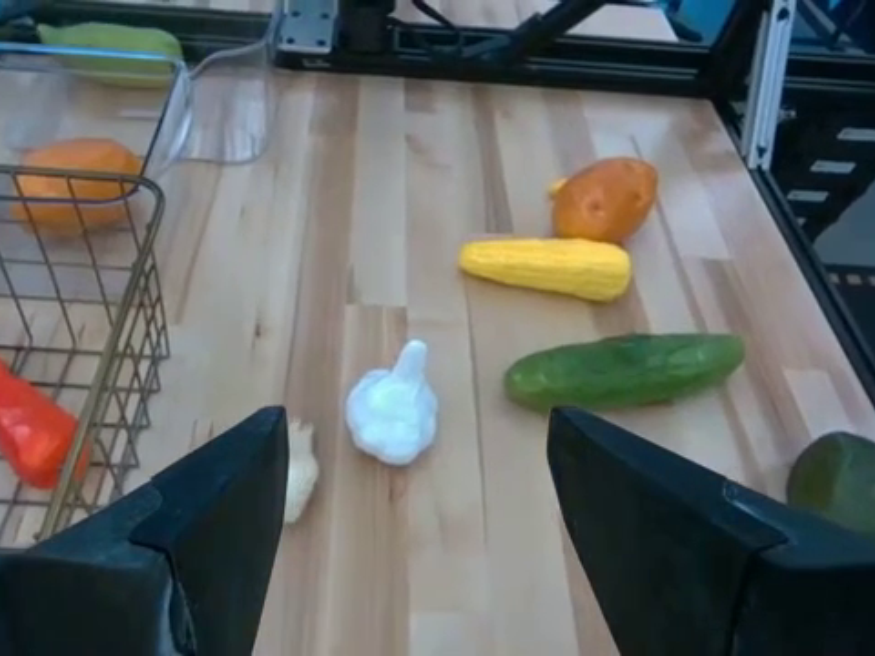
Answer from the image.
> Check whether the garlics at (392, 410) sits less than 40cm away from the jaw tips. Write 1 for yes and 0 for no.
1
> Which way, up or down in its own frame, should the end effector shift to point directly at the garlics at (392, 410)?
down
